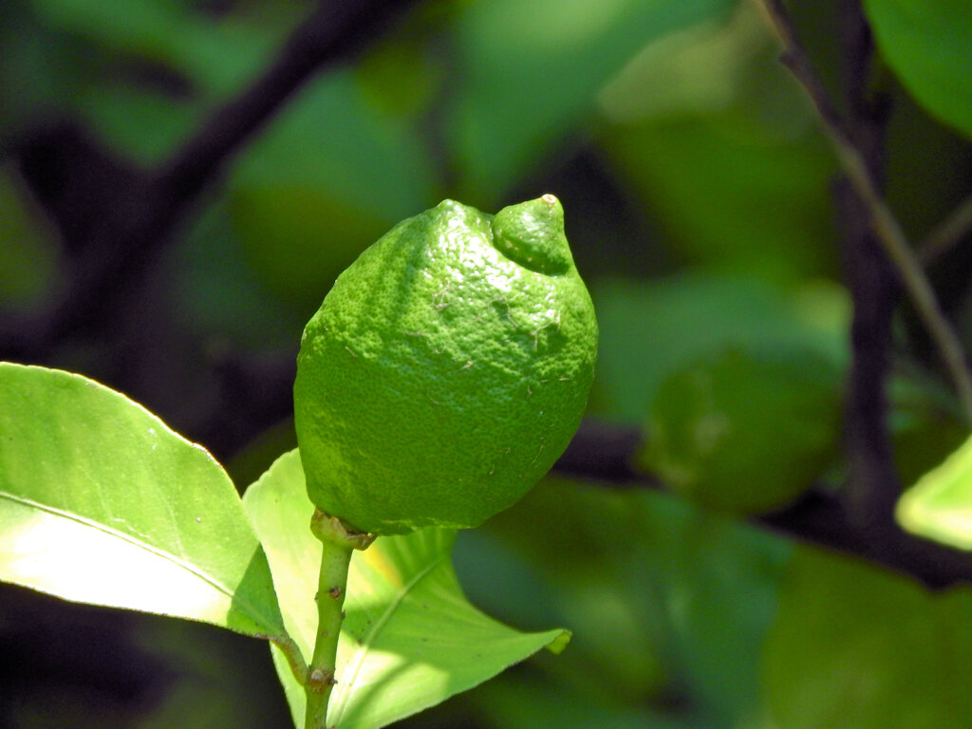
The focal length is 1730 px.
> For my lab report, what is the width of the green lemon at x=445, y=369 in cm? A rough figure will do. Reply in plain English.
Just about 5 cm.
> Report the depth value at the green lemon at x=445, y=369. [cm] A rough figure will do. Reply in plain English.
About 30 cm.
